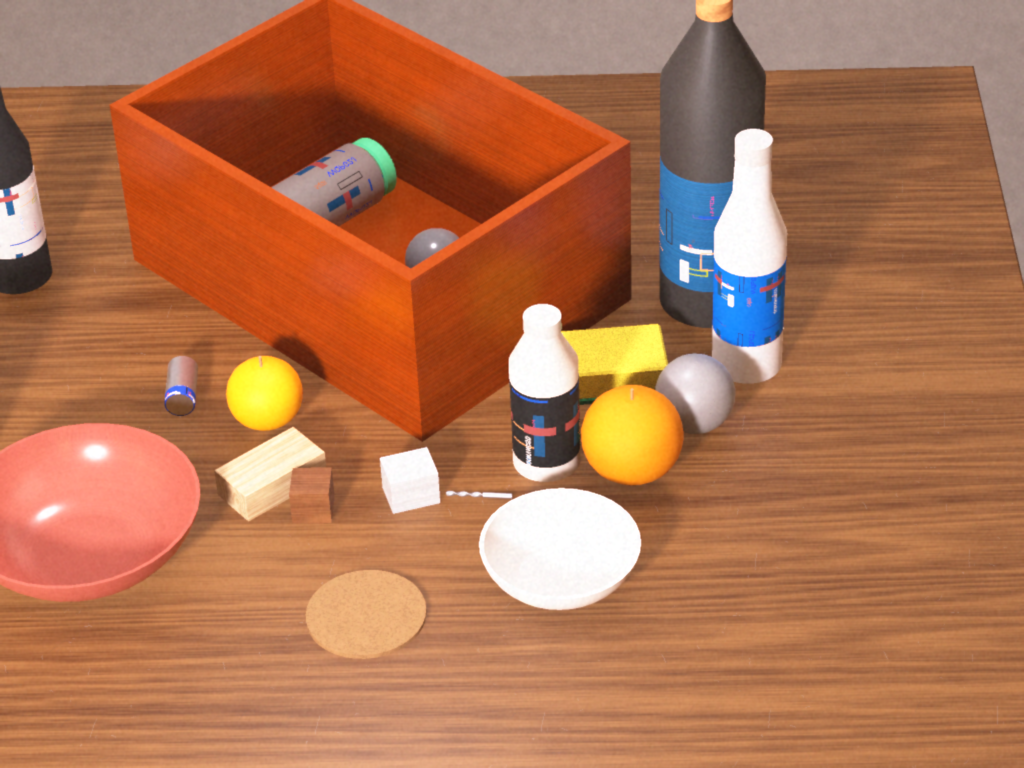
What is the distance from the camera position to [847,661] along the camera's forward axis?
1954 mm

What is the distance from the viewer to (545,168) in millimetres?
2281

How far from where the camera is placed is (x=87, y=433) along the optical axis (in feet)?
6.94

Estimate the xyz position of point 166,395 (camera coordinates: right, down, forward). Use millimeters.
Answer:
(-293, 10, 2191)

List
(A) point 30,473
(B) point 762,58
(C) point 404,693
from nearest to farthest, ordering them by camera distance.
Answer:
(C) point 404,693 → (A) point 30,473 → (B) point 762,58

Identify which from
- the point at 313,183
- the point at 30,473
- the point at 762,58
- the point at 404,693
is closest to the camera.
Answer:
the point at 404,693

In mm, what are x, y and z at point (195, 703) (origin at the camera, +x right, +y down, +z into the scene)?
(-238, 240, 1944)

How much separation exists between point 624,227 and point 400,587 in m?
0.41

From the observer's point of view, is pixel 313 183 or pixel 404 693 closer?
pixel 404 693

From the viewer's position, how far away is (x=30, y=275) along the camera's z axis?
2.33m

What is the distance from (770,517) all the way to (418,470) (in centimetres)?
28.6

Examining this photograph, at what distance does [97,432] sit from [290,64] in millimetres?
459

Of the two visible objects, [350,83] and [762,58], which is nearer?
[350,83]

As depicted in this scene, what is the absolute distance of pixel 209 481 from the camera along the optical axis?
2136mm

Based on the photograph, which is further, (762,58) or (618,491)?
(762,58)

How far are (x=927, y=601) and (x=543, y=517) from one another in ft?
1.01

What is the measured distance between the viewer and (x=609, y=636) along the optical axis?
78.07 inches

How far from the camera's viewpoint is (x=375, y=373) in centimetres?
216.5

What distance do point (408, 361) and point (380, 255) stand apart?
94 mm

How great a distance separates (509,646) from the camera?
77.89 inches

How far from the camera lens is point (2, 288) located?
7.675 feet

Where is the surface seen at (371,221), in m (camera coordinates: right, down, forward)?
(-0.131, -0.151, 2.403)

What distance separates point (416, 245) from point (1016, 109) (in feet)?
6.35
